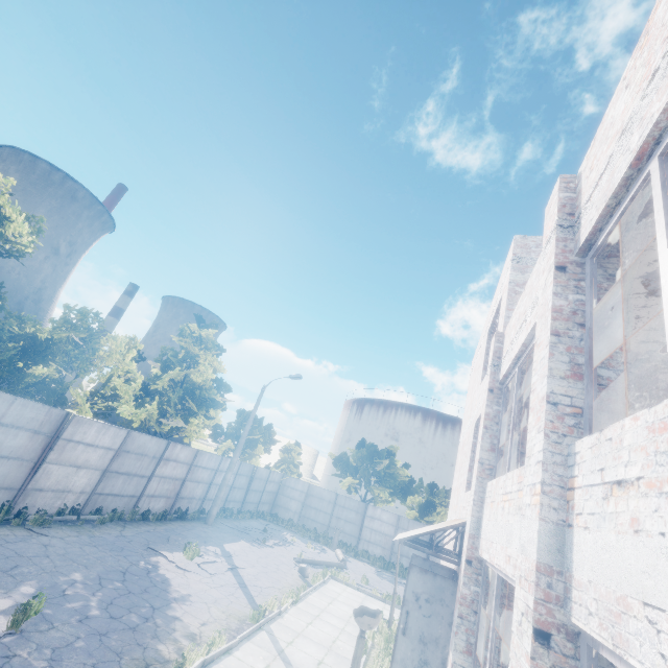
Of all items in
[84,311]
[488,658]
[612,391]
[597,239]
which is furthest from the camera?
[84,311]

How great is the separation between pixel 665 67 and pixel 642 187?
86 centimetres

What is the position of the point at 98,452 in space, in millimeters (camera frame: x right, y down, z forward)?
(-9981, 5024, 14164)

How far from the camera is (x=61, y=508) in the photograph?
13188mm

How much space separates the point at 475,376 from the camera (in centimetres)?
1431

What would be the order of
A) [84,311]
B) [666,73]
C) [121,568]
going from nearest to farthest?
1. [666,73]
2. [121,568]
3. [84,311]

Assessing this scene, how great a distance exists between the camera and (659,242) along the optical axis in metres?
2.42

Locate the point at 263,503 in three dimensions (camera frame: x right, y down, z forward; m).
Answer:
(-6.36, 15.32, 30.17)

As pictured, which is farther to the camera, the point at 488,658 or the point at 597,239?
the point at 488,658

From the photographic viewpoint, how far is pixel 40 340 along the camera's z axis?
15.4 meters

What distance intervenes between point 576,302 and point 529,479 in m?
1.96

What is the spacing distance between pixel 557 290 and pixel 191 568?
593 inches

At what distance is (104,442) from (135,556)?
16.1ft

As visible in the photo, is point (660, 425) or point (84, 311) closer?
point (660, 425)

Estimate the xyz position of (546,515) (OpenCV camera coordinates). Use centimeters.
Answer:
(182, 155, 286)

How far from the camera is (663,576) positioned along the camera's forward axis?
1618 mm

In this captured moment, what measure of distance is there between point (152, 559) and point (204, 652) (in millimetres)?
5801

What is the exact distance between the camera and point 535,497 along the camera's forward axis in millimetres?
3029

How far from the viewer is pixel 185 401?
20.2 meters

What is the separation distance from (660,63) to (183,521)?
921 inches

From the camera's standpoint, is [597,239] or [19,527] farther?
[19,527]

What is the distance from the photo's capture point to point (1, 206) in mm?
11984

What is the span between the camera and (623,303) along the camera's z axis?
3.54 meters
